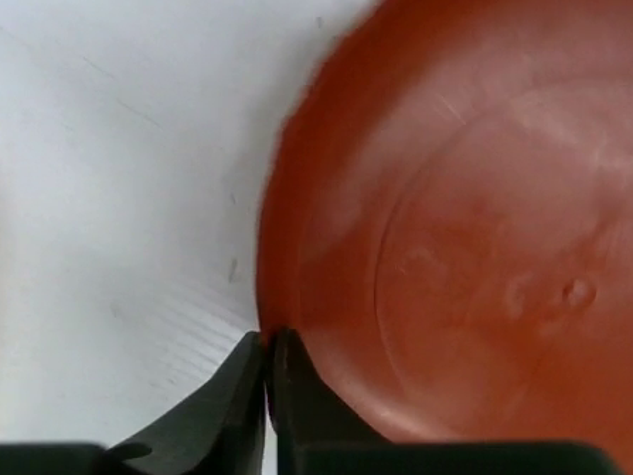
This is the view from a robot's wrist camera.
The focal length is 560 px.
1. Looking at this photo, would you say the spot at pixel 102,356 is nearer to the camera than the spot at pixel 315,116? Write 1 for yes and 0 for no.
0
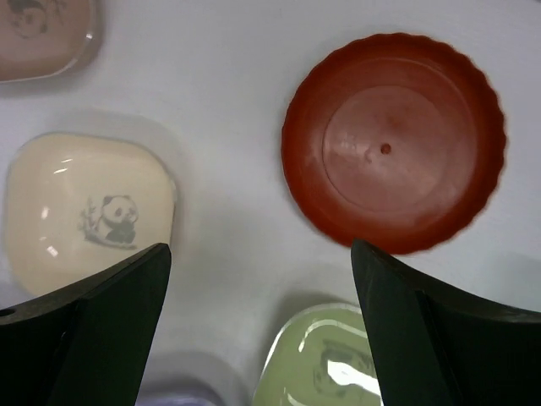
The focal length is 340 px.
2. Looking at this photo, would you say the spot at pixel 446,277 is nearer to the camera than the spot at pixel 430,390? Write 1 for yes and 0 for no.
0
